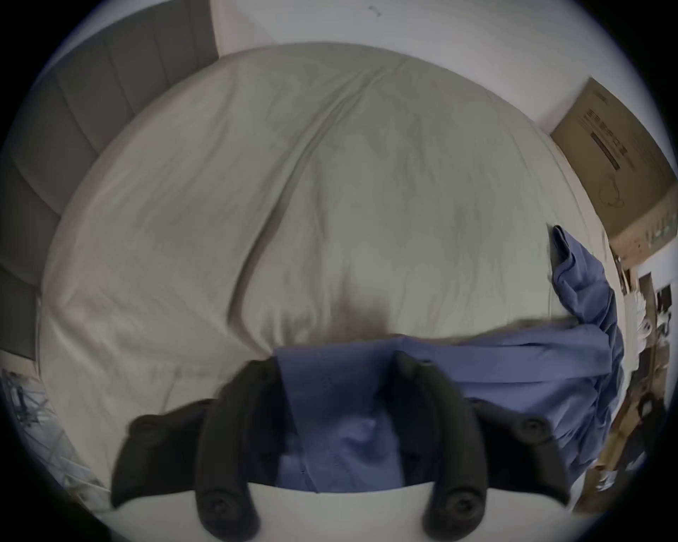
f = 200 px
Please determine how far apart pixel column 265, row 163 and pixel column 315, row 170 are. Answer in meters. Straight-line distance, pixel column 265, row 163 to pixel column 315, row 170: 0.043 meters.
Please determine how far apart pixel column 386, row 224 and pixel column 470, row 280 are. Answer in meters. Straight-line distance, pixel column 386, row 224 to pixel column 470, row 280: 0.067 meters.
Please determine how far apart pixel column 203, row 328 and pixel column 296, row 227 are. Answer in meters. Straight-line distance, pixel column 203, row 328 to pixel column 296, row 227: 0.085 meters.
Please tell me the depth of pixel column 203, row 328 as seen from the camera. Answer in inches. The camera is separated from pixel column 203, row 328 by 3.9 inches.
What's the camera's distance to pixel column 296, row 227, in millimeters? In this image, the depth of pixel column 296, row 227 is roughly 121 millimeters.
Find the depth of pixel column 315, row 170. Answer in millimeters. Pixel column 315, row 170 sits 137 millimeters from the camera.
